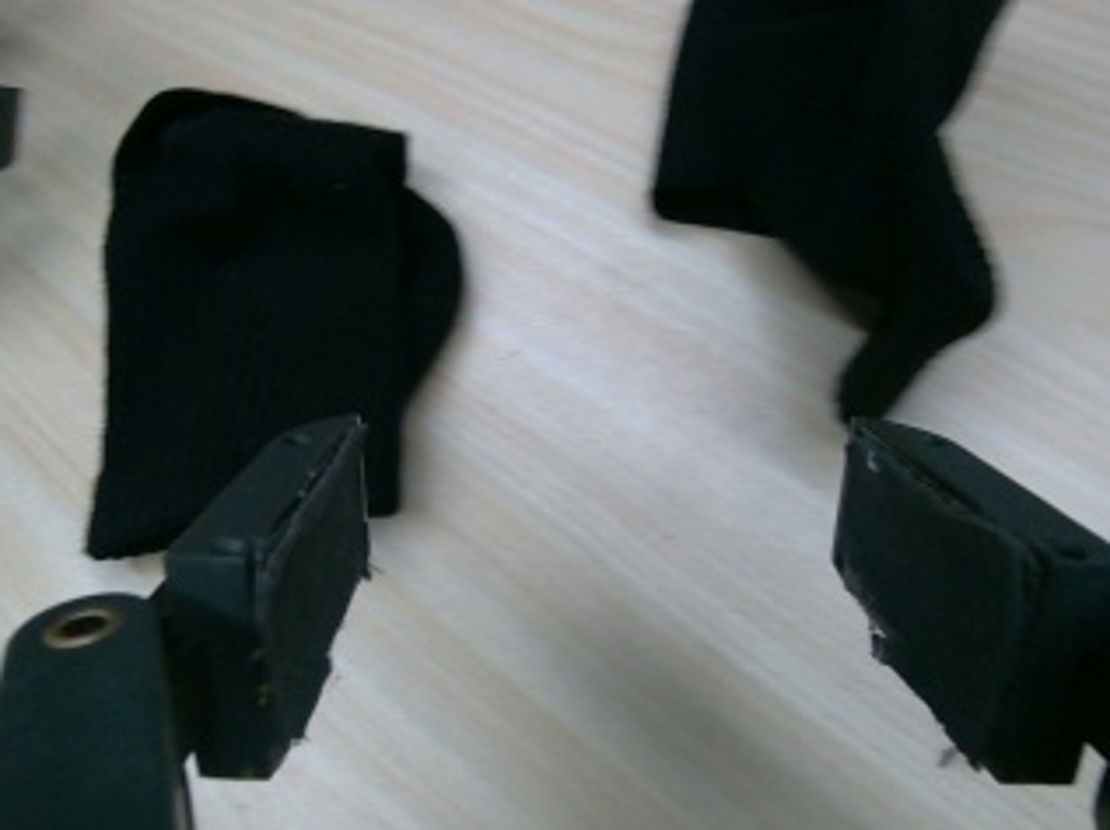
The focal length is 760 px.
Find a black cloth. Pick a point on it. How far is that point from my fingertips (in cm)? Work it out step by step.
Where the fingertips would meet: at (594, 464), depth ≈ 11.2 cm
Black cloth: at (285, 271), depth ≈ 17.8 cm
Ahead = object depth − fingertip depth = 17.8 − 11.2 = 6.6 cm
Right of the fingertips ≈ -6.7 cm
Down from the fingertips ≈ -4.1 cm
Total distance = √(ahead² + right² + down²) = √(6.6² + (-6.7)² + (-4.1)²) = 10.3 cm
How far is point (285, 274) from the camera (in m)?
0.18
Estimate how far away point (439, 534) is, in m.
0.16
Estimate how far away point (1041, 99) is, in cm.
19.0
